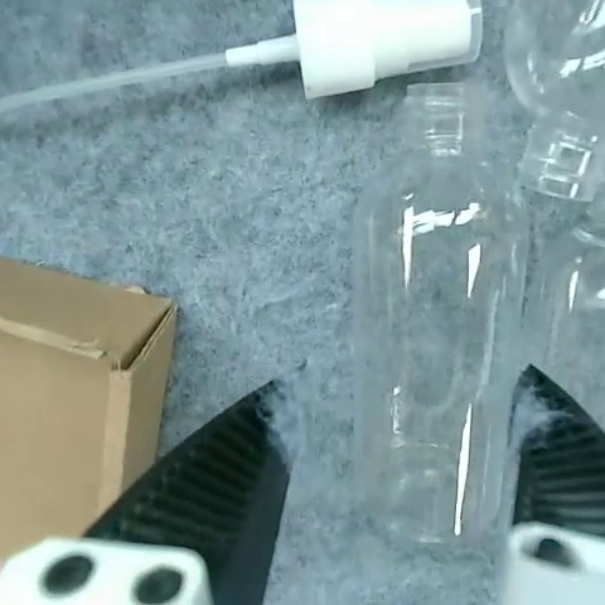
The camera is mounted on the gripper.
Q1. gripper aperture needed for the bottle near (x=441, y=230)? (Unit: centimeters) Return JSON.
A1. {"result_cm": 4.8}

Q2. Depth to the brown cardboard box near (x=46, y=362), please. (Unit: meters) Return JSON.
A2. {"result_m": 0.180}

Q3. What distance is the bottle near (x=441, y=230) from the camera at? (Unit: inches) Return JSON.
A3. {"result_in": 6.2}

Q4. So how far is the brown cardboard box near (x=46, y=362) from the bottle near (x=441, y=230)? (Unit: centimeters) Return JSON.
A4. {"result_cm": 12.8}

